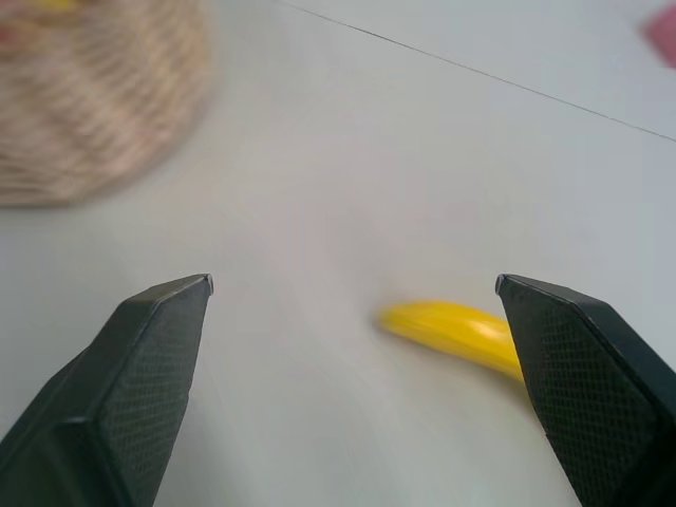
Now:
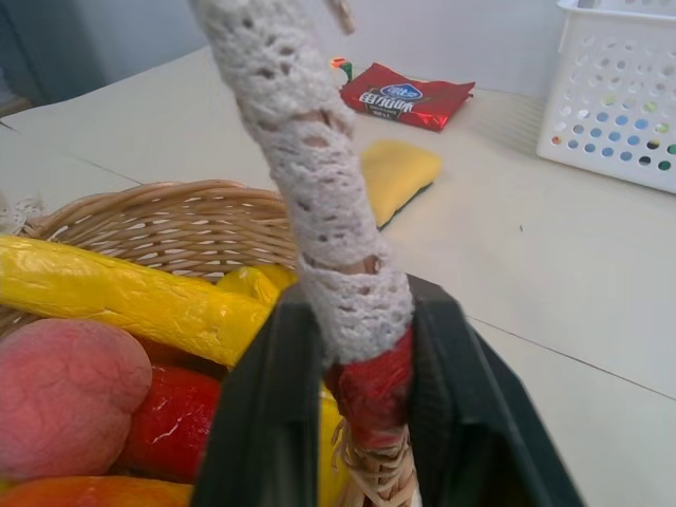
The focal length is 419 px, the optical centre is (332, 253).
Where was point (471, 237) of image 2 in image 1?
out of view
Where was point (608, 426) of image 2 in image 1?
[344, 73]
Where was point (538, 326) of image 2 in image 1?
[314, 16]
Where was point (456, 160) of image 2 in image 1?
out of view
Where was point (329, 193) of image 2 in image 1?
out of view
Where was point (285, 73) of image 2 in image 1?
out of view
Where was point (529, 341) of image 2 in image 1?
[304, 25]
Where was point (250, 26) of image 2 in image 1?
out of view
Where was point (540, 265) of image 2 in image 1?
out of view
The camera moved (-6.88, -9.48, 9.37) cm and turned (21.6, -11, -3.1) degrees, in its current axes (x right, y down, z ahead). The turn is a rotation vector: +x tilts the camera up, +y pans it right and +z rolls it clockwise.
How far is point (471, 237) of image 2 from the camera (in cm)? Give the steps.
In image 1: out of view, so can't triangulate
Depth ~ 31.8 cm
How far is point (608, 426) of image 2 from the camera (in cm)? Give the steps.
In image 1: (344, 73)
Lens distortion: small
Corrected for the turn = (344, 73) rotated by (-21.6, 11, 3.1) degrees = (428, 242)
Disparity in y = 242 - 426 = -184 px
Pixels from centre = 242 - 253 = -11 px
Depth = (focal length * move down - pixels from centre * move ahead) / disparity = (419 * (-9.48) - (-11) * 9.37) / (-184) = (-3972.12 - (-103.07)) / (-184) = -3869.05 / (-184) = 21.0 cm
